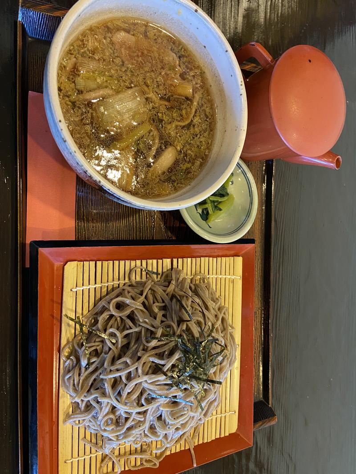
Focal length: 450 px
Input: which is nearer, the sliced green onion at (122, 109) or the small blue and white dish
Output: sliced green onion
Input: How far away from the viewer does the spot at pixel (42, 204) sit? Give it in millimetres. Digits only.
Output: 372
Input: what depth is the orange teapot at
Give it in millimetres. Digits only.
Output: 371
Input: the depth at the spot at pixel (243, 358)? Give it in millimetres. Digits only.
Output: 434
